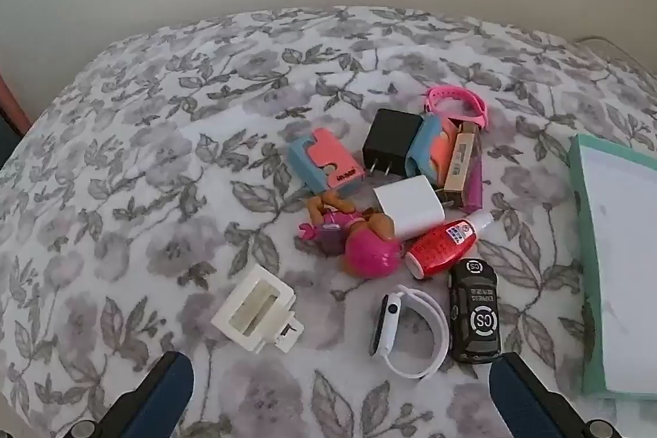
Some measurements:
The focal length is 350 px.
Question: What's the minimum gripper opening that fits around the white clip? A rough figure will do.
Answer: 55 mm

Question: Find the distance between the white clip near <256, 316> and the white watch near <412, 299>. A rough figure will do.
Answer: 103 mm

